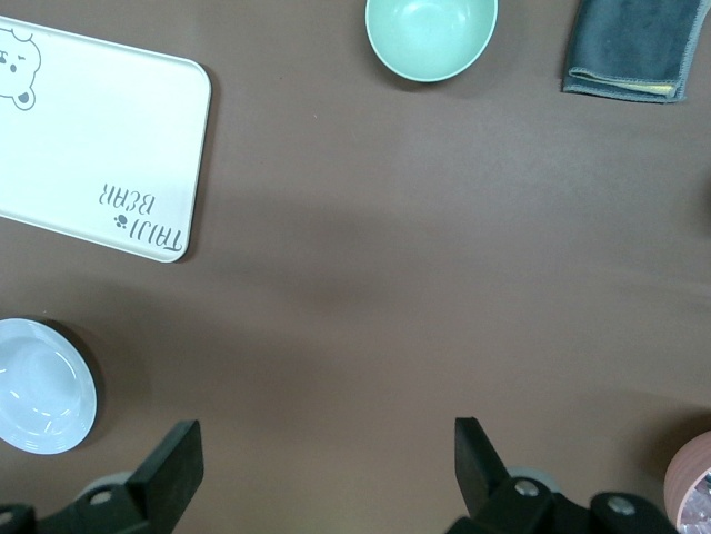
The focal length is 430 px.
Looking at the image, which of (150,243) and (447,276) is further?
(150,243)

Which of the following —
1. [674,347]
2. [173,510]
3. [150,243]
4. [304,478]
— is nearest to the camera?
[173,510]

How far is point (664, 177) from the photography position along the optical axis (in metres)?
0.481

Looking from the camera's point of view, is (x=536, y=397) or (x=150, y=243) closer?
(x=536, y=397)

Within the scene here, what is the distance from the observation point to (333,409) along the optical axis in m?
0.606

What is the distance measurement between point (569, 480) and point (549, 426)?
82mm

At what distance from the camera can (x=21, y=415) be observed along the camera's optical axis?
671 millimetres

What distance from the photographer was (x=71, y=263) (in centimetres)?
63.0

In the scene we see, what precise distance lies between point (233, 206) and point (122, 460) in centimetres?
45.9

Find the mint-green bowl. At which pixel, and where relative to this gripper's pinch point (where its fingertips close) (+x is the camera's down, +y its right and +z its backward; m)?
[430,32], offset (-0.327, 0.093, -0.321)

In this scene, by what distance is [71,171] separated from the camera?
1.965 ft

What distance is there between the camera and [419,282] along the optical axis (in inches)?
21.70

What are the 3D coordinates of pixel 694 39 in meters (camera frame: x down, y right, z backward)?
(-0.237, 0.349, -0.443)

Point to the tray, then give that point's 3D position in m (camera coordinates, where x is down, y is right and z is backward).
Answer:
[96,145], at (-0.169, -0.360, -0.585)

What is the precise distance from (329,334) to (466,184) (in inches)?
10.39

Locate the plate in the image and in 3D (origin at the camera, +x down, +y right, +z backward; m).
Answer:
(39,386), at (0.184, -0.496, -0.663)

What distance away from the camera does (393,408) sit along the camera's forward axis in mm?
591

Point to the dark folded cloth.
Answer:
(633, 47)

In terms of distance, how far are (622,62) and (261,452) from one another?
679 mm

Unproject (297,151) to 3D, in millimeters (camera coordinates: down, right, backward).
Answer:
(-148, -77, -545)

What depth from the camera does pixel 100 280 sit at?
2.062 feet
